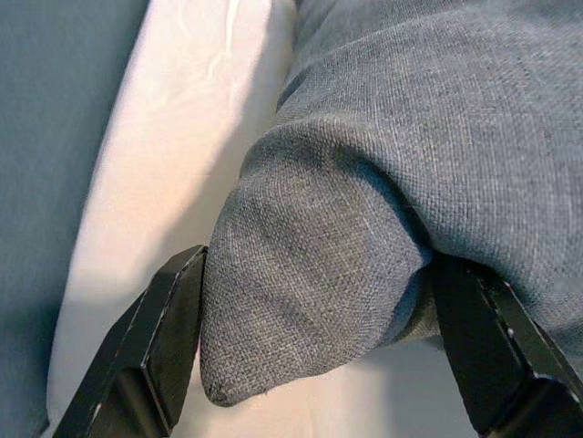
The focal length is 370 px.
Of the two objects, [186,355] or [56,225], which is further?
[56,225]

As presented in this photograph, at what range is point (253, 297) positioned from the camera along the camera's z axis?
3.43 inches

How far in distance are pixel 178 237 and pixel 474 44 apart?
0.729ft

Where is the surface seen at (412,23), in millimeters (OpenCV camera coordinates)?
(38, -60, 116)

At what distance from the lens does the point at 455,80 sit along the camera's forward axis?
0.308 ft

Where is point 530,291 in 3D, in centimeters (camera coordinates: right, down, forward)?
(5.3, 1.8, 8.2)

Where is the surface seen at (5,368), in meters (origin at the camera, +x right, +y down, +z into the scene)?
(-0.181, 0.098, 0.230)

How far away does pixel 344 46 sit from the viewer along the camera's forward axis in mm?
133

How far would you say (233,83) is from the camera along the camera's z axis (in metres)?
0.37

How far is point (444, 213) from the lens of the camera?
0.08 metres

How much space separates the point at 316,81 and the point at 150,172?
0.21 m

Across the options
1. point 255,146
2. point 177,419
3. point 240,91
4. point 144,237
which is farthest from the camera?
point 240,91

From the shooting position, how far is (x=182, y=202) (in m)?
0.28

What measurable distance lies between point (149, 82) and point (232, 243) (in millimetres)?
330

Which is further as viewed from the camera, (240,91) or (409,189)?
(240,91)

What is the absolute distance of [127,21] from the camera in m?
0.39

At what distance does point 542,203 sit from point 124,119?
13.48 inches

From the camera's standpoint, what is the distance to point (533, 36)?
0.10 m

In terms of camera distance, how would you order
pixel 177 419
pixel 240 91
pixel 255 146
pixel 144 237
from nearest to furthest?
pixel 177 419 → pixel 255 146 → pixel 144 237 → pixel 240 91

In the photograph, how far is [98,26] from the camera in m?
0.33

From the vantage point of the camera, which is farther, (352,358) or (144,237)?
(144,237)

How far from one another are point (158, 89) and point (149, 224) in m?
0.16

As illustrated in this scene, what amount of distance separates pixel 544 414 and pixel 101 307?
9.52 inches
